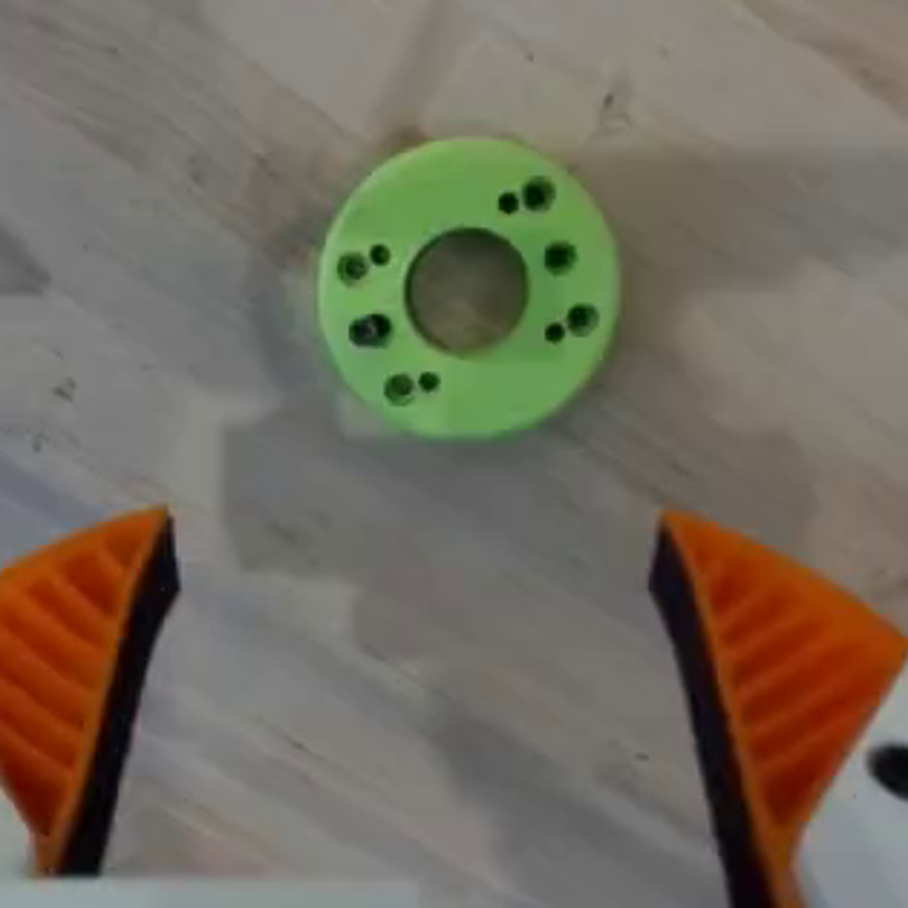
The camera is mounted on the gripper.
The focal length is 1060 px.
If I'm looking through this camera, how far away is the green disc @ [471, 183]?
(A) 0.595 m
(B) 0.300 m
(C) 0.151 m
B
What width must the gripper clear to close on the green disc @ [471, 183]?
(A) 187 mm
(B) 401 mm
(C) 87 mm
C
